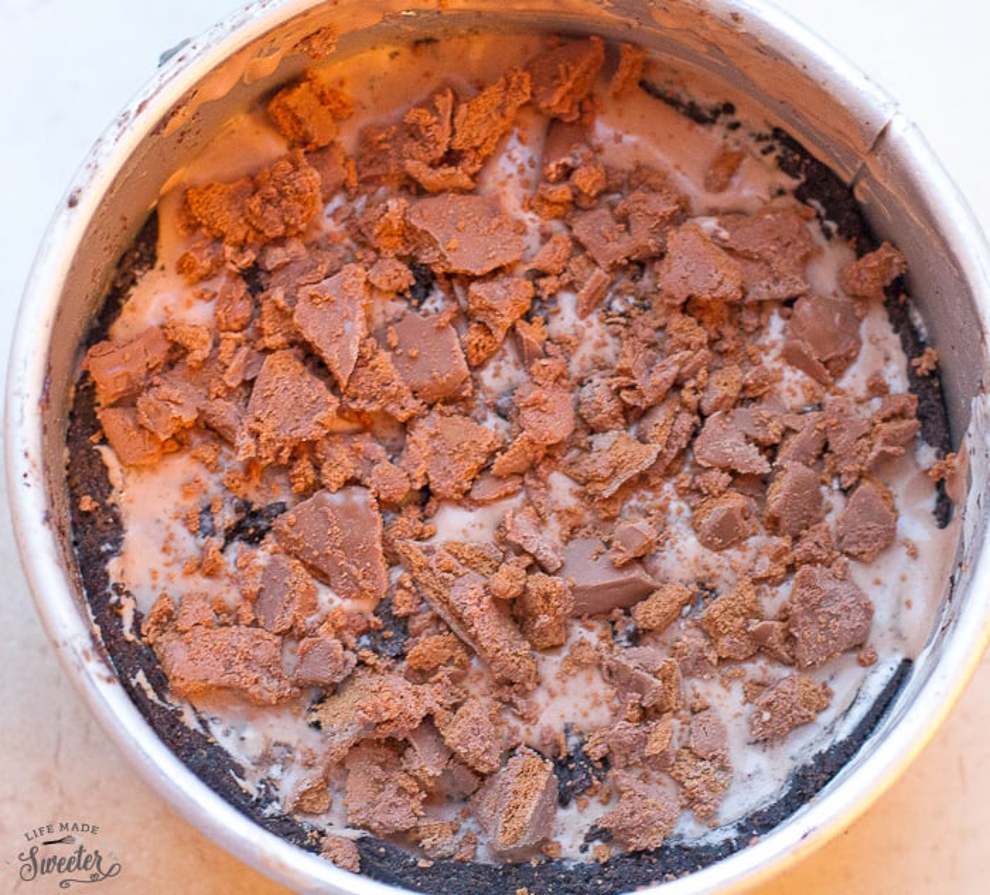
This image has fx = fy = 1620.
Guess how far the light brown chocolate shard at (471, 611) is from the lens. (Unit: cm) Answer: About 36.8 cm.
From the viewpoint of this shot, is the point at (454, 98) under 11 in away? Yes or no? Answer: no
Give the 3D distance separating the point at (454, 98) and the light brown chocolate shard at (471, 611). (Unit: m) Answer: The distance is about 0.123 m.
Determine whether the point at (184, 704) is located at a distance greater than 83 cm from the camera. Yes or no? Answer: no
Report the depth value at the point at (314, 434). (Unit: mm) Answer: It's roughly 377 mm from the lens.
